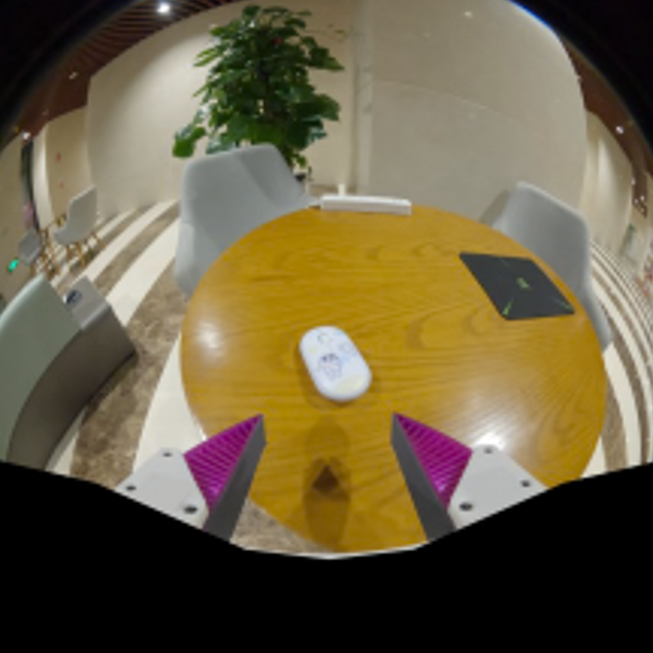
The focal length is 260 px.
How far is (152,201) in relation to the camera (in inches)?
129.36

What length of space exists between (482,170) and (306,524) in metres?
1.337

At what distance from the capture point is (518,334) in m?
0.330

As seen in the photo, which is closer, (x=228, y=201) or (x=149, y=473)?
(x=149, y=473)

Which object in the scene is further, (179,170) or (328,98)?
(179,170)

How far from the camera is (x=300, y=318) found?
359 millimetres

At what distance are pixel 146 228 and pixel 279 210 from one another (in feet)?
8.700

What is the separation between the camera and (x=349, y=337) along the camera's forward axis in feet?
1.099

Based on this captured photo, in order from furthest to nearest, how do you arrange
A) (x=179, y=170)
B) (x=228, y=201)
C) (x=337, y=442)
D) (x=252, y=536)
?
(x=179, y=170), (x=228, y=201), (x=252, y=536), (x=337, y=442)

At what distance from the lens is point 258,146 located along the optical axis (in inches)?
38.71

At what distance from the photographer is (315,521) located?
18.4 centimetres

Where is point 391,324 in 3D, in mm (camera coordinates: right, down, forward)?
(87, -2, 349)

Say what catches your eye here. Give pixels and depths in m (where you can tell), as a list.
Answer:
- tall leafy green plant (264, 77)
- round wooden worktop (415, 352): 0.315 m
- flat dark mouse mat (515, 285): 0.413 m
- white mouse (331, 361): 0.277 m

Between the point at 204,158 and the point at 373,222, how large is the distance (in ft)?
2.839

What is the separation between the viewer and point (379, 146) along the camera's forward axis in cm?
86.1

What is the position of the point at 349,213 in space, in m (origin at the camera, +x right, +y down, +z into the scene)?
(0.057, -0.284, 0.622)

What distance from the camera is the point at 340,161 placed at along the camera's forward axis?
308.2 centimetres

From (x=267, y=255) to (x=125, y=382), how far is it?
1286 mm
